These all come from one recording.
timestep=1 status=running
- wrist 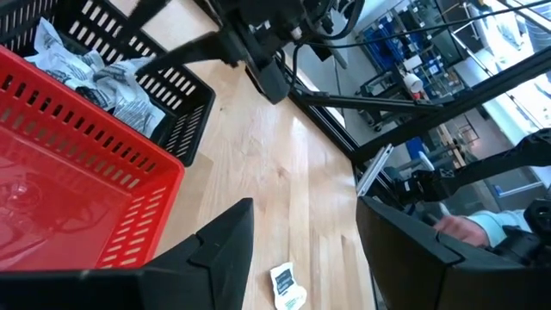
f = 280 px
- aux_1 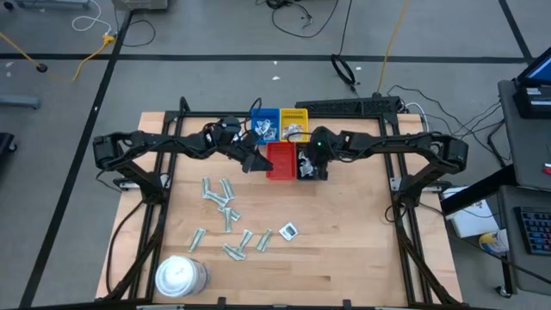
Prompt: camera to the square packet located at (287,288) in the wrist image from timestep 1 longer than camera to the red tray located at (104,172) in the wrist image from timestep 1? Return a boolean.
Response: True

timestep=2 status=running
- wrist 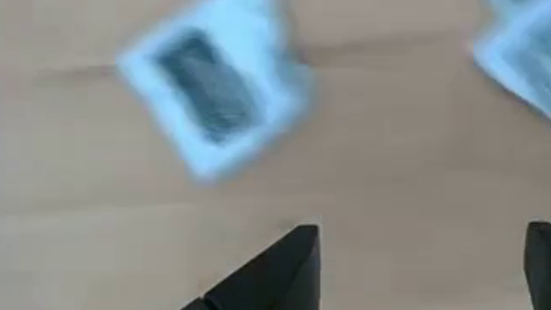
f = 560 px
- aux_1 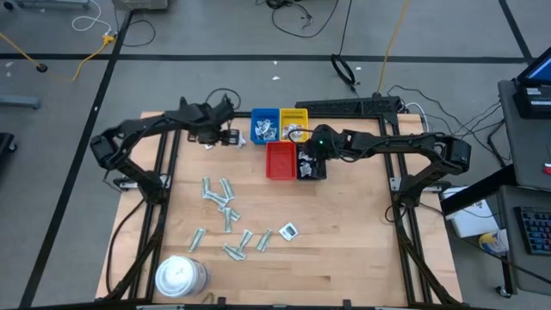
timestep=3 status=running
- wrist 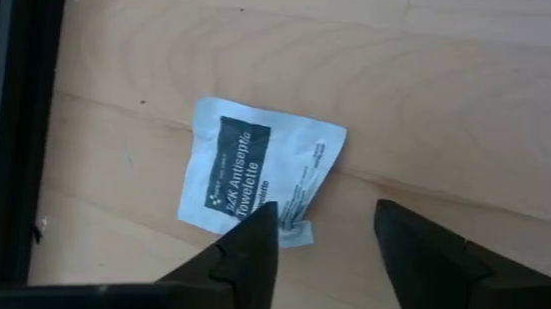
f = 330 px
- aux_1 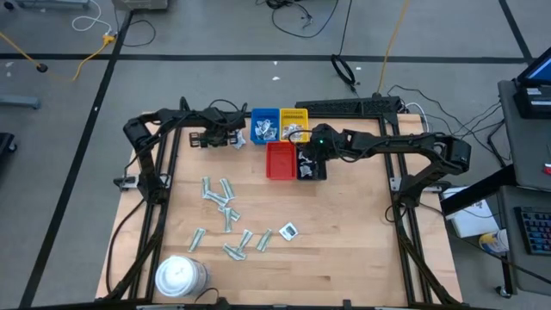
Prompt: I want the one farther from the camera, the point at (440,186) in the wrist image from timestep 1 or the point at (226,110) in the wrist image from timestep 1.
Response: The point at (440,186) in the wrist image from timestep 1

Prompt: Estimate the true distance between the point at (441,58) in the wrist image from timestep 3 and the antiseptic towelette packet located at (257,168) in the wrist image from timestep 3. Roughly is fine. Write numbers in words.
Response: Six centimetres

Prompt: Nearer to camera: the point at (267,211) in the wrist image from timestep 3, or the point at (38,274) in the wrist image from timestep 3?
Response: The point at (267,211) in the wrist image from timestep 3

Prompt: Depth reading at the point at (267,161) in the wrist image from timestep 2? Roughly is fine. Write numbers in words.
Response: Nineteen centimetres

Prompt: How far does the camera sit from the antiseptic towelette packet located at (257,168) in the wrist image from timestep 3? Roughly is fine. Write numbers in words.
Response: Eleven centimetres

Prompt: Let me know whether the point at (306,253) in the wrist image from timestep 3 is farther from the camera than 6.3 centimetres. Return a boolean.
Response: True

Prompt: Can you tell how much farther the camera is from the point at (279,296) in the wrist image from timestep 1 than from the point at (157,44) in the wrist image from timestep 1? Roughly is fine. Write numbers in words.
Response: Four centimetres

